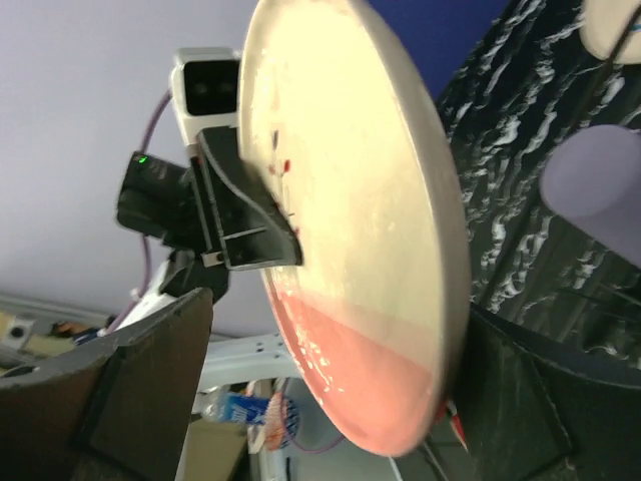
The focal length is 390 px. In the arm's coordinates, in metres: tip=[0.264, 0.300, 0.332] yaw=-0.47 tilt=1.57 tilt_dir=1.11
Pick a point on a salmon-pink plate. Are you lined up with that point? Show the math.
Salmon-pink plate: pixel (342, 135)
Going straight down, the gripper lands at: (363, 308)
Error right in the picture ≈ 0.040 m, after correcting for the viewing angle (in raw pixels, the point is left of the landing spot)
Error up in the picture ≈ 0.045 m
Picture right, in the arm's axes = (cos(yaw), sin(yaw)) = (cos(-0.47), sin(-0.47)) = (0.892, -0.453)
Picture up, in the arm's axes = (-sin(yaw), cos(yaw)) = (0.453, 0.892)
Move = error right × picture right + error up × picture up = 0.040 × (0.892, -0.453) + 0.045 × (0.453, 0.892) = (0.056, 0.022) m
Target = tip + move = (0.264, 0.300) + (0.056, 0.022) = (0.320, 0.322) m
Distance to move = √(0.056² + 0.022²) = 0.060 m
Lined up (within 0.02 m)? 0.060 ≥ 0.02, so no
